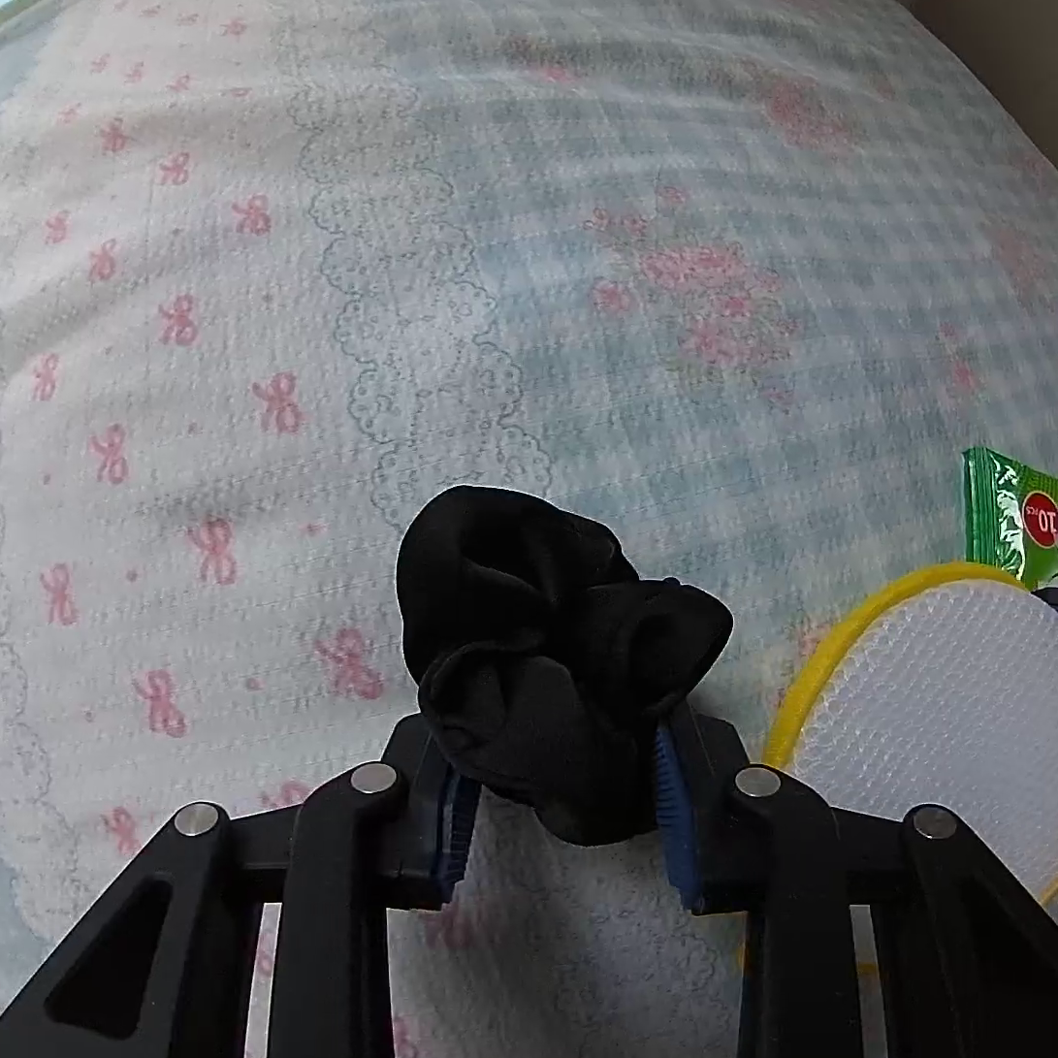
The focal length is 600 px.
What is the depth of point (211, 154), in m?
0.133
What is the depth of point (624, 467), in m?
0.132
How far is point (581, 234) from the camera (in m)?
0.145
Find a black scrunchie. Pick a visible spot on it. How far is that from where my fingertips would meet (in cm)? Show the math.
Where the fingertips would meet: pixel (567, 678), depth ≈ 13.1 cm
Black scrunchie: pixel (549, 648), depth ≈ 9.5 cm
Ahead = object depth − fingertip depth = 9.5 − 13.1 = -3.6 cm
Right of the fingertips ≈ -0.3 cm
Down from the fingertips ≈ -1.4 cm
Total distance = √(ahead² + right² + down²) = √((-3.6)² + (-0.3)² + (-1.4)²) = 3.9 cm
